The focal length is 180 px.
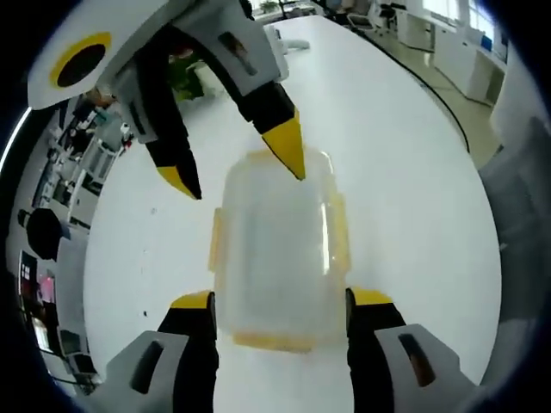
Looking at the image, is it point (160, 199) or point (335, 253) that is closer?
point (335, 253)

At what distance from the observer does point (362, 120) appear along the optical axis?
0.252 meters

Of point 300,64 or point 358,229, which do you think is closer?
point 358,229

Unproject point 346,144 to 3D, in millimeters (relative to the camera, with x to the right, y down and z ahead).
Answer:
(97, -92, 243)

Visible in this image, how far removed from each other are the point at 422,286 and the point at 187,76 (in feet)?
1.949

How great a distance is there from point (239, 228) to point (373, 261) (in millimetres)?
170

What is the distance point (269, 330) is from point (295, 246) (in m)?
0.106

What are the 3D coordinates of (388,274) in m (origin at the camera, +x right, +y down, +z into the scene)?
(0.119, 0.073, 0.164)

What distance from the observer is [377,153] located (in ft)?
0.730

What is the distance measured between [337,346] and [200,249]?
0.222 meters

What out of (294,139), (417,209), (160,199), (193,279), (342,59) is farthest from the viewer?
(342,59)

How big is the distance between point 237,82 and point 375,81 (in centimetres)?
38.1

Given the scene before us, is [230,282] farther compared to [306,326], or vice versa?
[230,282]

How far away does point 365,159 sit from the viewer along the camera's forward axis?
0.738 feet

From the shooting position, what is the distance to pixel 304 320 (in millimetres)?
172

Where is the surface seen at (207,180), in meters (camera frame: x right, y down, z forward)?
(-0.123, -0.047, 0.294)

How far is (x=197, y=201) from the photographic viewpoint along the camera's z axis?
282 mm

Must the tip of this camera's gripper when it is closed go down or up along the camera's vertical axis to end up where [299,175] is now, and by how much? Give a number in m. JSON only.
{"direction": "up", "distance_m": 0.073}

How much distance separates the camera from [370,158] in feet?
0.732

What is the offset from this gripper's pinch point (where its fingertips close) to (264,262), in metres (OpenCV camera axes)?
(-0.016, 0.015, 0.087)

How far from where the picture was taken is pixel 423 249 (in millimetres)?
160

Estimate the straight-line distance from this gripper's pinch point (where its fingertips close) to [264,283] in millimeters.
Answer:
87

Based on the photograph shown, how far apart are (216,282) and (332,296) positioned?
0.146m

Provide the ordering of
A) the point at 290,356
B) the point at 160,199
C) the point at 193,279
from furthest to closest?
the point at 160,199
the point at 193,279
the point at 290,356

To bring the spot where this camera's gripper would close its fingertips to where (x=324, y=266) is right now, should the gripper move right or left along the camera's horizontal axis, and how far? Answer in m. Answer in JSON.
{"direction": "right", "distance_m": 0.051}

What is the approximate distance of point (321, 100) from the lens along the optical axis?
29.6 cm

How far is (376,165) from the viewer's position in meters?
0.217
